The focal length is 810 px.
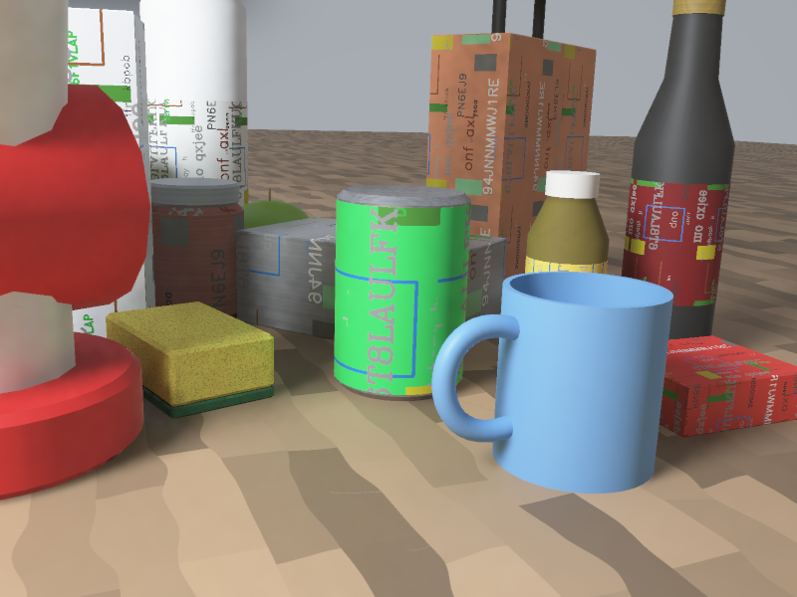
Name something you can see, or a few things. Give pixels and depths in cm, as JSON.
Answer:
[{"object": "can", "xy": [398, 286], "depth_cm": 41.7}, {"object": "box", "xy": [724, 387], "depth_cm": 40.1}]

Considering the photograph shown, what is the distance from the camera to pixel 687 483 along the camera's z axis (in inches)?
13.76

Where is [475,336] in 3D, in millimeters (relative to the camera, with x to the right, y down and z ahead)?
(32, 16, 330)

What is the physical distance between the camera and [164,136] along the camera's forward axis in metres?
0.68

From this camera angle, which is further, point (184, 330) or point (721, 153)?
point (721, 153)

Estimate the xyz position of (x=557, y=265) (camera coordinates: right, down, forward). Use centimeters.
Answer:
(8.9, -1.9, 45.3)

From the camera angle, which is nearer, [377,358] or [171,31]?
[377,358]

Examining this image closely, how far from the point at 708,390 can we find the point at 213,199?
0.34 m

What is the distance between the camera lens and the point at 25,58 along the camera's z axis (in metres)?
0.31

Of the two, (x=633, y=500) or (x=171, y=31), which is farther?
(x=171, y=31)

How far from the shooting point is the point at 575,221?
45.0 cm

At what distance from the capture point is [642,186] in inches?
19.74

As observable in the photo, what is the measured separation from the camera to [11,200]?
30.9 cm

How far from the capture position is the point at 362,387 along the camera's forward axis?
17.16 inches

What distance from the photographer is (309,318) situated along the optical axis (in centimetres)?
55.2

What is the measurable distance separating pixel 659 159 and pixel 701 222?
0.151 feet

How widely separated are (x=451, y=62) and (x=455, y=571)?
421 mm

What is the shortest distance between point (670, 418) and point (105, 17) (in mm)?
370
